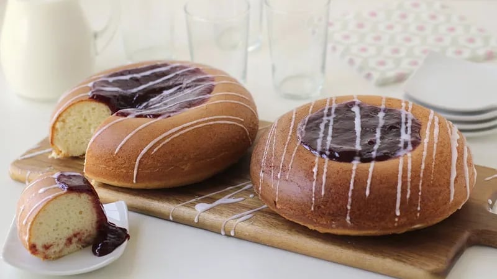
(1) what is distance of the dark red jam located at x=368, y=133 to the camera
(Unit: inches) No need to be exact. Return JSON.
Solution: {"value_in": 43}
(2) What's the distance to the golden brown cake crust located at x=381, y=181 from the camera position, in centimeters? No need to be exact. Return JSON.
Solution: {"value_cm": 104}
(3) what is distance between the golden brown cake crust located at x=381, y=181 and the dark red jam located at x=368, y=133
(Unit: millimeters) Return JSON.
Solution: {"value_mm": 78}
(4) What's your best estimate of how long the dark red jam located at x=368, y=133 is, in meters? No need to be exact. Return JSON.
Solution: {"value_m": 0.13}
